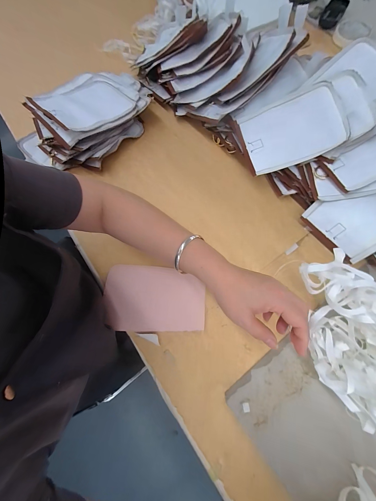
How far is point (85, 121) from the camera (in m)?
0.441
